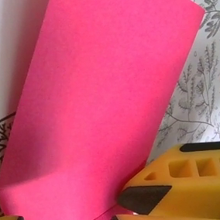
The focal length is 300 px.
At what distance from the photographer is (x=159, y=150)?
182mm

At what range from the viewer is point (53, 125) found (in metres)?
0.095

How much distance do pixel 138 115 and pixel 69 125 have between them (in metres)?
0.041

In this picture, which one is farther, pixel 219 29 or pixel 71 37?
pixel 219 29

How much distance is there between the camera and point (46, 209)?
0.348 feet

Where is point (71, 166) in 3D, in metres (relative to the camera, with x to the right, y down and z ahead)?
(-0.014, 0.021, 0.110)

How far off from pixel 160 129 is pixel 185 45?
53 millimetres

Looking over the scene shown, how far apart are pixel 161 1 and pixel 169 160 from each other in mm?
77

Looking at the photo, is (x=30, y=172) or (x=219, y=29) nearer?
(x=30, y=172)

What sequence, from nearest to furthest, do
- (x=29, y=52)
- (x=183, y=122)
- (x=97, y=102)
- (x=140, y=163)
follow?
1. (x=29, y=52)
2. (x=97, y=102)
3. (x=140, y=163)
4. (x=183, y=122)

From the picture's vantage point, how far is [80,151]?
11.1 centimetres

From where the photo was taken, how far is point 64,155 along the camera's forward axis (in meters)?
0.104

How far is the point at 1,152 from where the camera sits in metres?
0.083

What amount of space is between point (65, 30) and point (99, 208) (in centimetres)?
8.6

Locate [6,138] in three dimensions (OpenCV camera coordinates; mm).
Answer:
(-30, 8, 83)

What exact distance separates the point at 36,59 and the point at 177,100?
0.116 meters

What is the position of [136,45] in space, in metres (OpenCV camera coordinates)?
(0.009, -0.024, 0.113)

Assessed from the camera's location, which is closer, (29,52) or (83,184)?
(29,52)

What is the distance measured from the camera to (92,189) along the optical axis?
5.00 inches

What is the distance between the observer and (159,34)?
12.2 cm

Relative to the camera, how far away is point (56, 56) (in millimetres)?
88

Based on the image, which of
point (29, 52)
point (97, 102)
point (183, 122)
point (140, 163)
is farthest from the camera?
point (183, 122)
